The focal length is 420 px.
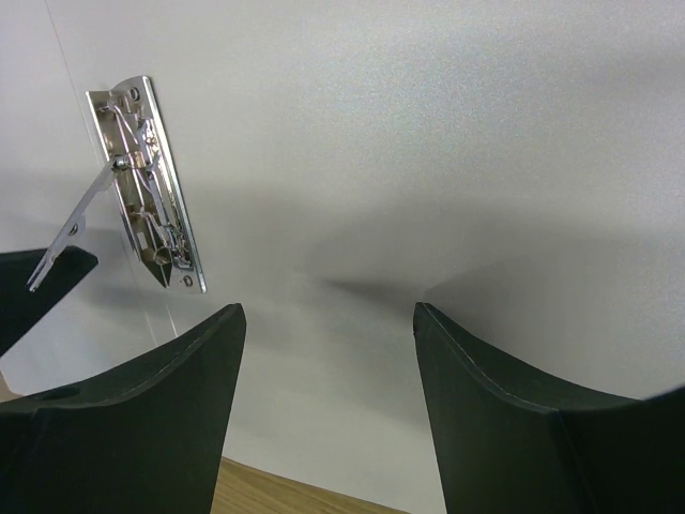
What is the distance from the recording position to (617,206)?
0.112m

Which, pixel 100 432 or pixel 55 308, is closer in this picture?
pixel 100 432

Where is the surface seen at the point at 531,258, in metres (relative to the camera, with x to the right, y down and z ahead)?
(0.056, 0.000, 0.127)

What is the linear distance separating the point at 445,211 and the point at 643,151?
54 mm

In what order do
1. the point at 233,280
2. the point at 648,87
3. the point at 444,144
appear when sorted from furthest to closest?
the point at 233,280
the point at 444,144
the point at 648,87

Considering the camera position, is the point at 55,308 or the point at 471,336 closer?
the point at 471,336

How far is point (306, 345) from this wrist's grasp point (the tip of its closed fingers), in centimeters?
3.9

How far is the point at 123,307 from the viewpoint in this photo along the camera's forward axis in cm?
24.0

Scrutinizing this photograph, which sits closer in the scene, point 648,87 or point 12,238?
point 648,87

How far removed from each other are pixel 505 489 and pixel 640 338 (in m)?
0.078

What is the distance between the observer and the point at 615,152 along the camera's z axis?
10.8 centimetres

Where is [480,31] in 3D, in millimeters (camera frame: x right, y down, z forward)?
(37, -62, 114)

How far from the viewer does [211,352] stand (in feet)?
0.369

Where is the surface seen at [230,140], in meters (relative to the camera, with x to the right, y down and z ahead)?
(-0.045, -0.047, 0.165)

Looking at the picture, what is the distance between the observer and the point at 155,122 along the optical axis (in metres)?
0.180

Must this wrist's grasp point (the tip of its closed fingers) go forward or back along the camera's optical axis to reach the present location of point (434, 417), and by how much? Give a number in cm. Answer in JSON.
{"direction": "back", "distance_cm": 2.6}

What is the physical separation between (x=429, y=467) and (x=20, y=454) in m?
0.156

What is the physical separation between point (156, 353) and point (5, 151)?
0.756 ft

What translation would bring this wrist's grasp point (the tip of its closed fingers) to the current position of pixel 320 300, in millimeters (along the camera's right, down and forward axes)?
(-4, -3, 21)

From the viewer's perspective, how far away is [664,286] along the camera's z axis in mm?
113

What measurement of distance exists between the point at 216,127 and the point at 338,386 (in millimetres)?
118

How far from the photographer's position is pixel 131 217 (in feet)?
0.678

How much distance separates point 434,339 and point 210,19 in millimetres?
137

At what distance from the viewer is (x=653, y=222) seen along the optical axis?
10.9 cm

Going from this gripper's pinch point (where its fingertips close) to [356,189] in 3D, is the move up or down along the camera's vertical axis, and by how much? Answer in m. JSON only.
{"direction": "up", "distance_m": 0.044}

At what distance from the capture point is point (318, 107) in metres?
0.143

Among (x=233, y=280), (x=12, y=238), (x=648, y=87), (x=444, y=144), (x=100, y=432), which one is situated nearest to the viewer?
(x=100, y=432)
